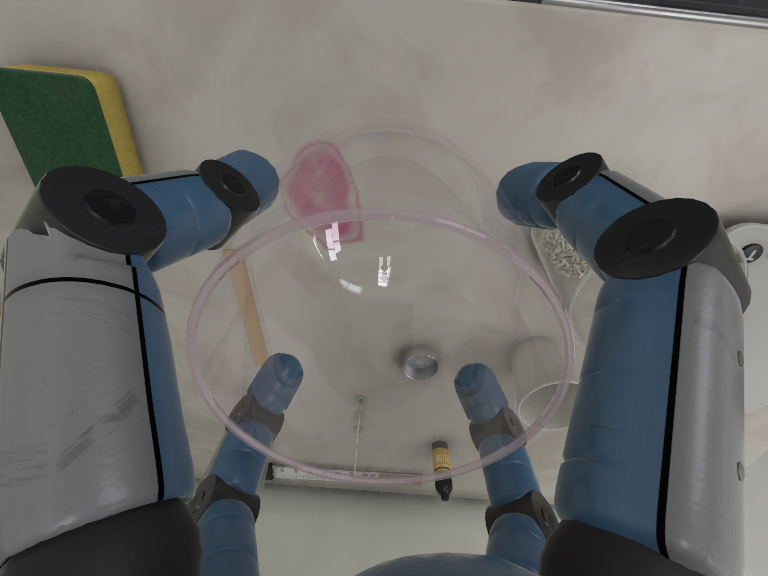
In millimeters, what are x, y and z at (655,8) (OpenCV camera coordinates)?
(224, -230, 305)

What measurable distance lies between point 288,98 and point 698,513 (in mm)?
292

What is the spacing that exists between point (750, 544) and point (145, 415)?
86.5cm

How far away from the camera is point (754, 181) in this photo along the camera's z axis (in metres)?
0.286

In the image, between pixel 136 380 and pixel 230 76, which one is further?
pixel 230 76

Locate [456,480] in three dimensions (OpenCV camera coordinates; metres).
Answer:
(0.107, 0.285, 0.547)

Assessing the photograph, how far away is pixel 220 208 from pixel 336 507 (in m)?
0.583

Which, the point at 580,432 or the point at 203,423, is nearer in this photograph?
the point at 580,432

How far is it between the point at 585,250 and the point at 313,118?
0.244 m

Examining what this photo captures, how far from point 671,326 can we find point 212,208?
85 mm

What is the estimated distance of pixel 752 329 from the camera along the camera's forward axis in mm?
346

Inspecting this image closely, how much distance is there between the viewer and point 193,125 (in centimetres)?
27.4

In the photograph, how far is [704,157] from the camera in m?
0.277

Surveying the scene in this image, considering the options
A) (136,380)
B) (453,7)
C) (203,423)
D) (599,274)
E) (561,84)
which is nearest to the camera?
(136,380)

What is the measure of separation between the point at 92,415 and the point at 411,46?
0.885 feet

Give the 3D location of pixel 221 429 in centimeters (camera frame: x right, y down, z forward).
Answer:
(-21.6, 18.8, 49.1)

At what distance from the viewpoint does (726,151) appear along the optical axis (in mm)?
274

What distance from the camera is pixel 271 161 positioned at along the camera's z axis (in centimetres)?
28.8

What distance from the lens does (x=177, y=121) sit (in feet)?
0.896

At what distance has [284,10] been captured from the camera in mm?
234

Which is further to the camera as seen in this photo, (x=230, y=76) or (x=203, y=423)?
(x=203, y=423)

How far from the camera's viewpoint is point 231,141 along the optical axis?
0.919 feet

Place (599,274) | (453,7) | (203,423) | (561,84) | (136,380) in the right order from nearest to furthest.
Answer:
(136,380) < (599,274) < (453,7) < (561,84) < (203,423)
